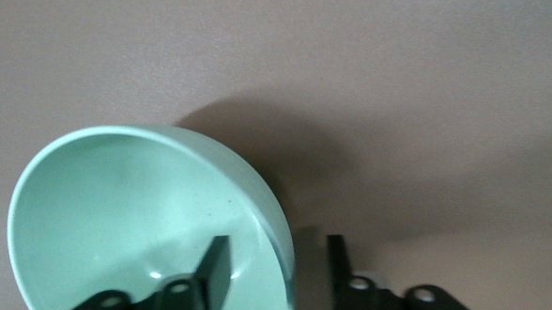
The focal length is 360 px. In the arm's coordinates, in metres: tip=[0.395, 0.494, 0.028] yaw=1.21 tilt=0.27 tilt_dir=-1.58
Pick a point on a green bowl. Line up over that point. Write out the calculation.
Green bowl: pixel (119, 208)
Spot straight below the gripper: (296, 220)
Gap right in the image ≈ -0.091 m
Gap up in the image ≈ 0.008 m
Image right, in the arm's axes = (cos(yaw), sin(yaw)) = (cos(1.21), sin(1.21)) = (0.353, 0.936)
Image up, in the arm's axes = (-sin(yaw), cos(yaw)) = (-0.936, 0.353)
Move = gap right × image right + gap up × image up = -0.091 × (0.353, 0.936) + 0.008 × (-0.936, 0.353) = (-0.040, -0.082) m
Target = tip + move = (0.395, 0.494) + (-0.040, -0.082) = (0.355, 0.412) m
Distance to move = √((-0.040)² + (-0.082)²) = 0.091 m
Lined up already (within 0.02 m)? 0.091 ≥ 0.02, so no
